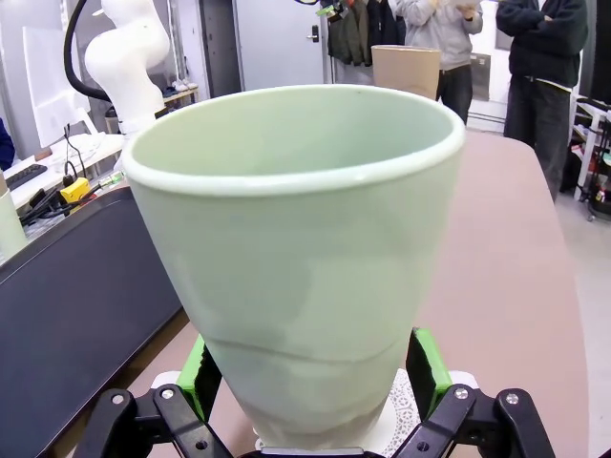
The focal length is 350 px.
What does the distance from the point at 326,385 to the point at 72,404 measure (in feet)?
0.651

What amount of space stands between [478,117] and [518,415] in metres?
3.993

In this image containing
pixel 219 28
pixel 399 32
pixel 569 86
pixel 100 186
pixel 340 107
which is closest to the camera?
pixel 340 107

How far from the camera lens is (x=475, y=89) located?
10.407 feet

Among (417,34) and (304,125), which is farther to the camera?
(417,34)

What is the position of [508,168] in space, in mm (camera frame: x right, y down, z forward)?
(289, -105, 434)

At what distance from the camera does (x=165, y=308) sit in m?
0.251

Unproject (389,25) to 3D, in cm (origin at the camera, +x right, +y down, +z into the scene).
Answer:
(83.5, -217.5, 295.3)

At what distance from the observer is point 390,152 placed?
3.99 inches

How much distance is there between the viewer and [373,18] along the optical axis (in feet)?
9.836

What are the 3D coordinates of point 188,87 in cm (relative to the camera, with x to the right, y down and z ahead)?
(-116.3, -151.3, 304.4)

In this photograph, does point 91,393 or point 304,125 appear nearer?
point 304,125

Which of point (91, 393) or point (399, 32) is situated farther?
point (399, 32)

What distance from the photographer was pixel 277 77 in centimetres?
394.6

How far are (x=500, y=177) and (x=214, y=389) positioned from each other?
0.435m

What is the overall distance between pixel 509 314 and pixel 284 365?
214 millimetres

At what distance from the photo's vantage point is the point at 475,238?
0.991ft

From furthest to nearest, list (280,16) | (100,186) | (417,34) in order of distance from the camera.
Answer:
1. (280,16)
2. (417,34)
3. (100,186)

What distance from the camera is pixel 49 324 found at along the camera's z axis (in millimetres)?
234

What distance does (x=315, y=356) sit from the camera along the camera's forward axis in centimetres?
7.3

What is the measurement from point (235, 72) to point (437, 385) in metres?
5.552

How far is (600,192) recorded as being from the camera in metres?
1.793

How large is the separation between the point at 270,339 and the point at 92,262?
318 millimetres
